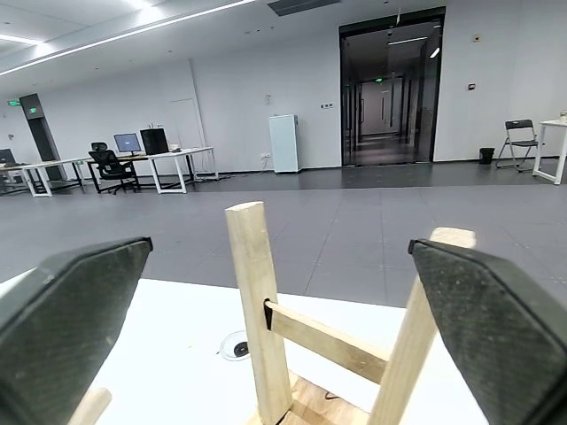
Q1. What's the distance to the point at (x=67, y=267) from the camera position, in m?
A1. 0.069 m

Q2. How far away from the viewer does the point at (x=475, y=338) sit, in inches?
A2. 2.9 in

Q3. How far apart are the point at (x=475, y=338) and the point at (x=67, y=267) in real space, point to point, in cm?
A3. 11.1 cm

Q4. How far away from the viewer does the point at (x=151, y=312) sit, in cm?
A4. 47.9 cm

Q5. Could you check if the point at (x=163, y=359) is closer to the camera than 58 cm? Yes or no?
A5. yes

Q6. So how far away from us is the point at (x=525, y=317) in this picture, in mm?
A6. 64 mm

